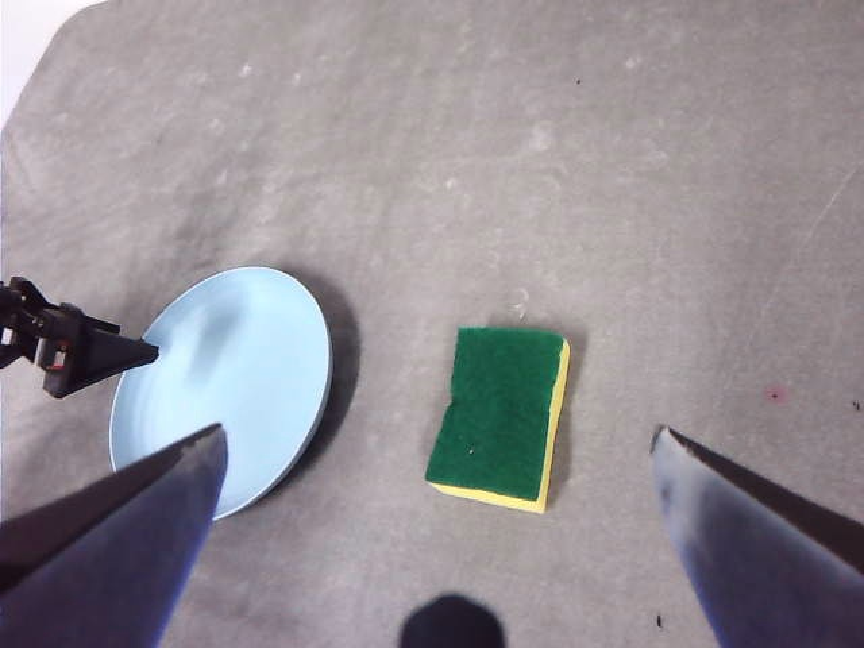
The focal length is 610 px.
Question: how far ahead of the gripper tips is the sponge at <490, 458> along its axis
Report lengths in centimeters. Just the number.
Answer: 17.9

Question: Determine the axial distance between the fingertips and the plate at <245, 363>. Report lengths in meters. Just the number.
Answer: 0.322

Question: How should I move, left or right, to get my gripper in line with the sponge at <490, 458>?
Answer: right

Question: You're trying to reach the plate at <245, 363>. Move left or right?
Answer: left

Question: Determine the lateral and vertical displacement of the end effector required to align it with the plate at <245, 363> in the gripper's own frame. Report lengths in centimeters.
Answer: left: 15.5 and down: 13.2

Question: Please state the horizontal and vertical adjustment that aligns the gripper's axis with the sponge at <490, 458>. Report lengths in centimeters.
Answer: right: 2.8 and down: 12.5

